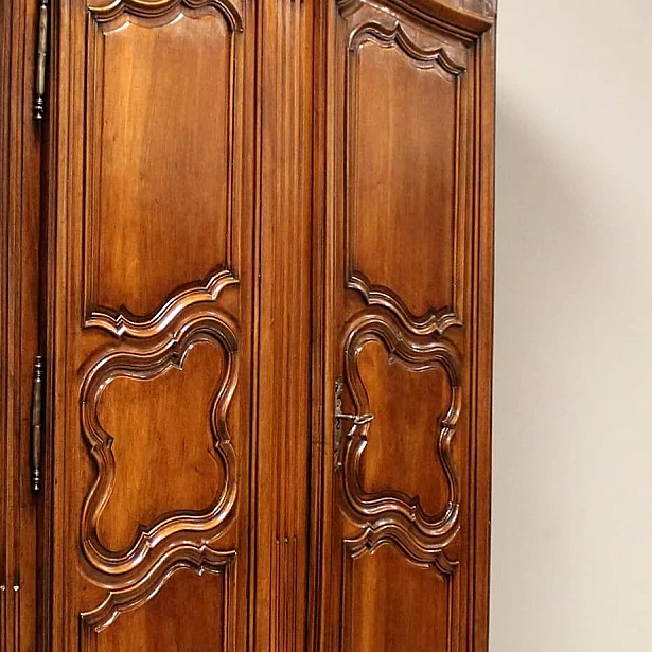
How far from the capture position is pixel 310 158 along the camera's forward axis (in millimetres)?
2991

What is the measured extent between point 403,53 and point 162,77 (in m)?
0.63

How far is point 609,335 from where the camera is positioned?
4.25 meters

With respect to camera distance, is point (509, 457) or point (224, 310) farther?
point (509, 457)

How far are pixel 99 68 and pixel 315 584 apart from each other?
3.39ft

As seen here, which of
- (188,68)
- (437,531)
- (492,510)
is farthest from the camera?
(492,510)

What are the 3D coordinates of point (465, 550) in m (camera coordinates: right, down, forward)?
(0.29, 0.47, 3.40)

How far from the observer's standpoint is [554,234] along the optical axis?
4175mm

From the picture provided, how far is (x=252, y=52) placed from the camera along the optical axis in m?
2.88

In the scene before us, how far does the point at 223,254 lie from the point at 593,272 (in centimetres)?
162

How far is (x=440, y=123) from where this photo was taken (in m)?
3.30

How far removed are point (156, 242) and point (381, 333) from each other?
60 centimetres

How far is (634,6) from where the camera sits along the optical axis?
4261 millimetres

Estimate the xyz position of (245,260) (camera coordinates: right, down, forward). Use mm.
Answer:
(-142, -116, 2880)

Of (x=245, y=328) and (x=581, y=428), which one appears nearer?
(x=245, y=328)

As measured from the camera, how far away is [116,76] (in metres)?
2.68

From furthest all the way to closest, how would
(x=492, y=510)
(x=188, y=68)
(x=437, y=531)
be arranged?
(x=492, y=510)
(x=437, y=531)
(x=188, y=68)

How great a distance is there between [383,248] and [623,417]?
133 centimetres

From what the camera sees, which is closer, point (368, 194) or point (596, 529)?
point (368, 194)

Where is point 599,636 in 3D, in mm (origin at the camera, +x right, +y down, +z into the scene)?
(706, 804, 4242)

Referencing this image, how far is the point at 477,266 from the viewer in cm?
341

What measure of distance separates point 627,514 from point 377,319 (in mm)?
1399

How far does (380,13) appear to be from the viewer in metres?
3.13
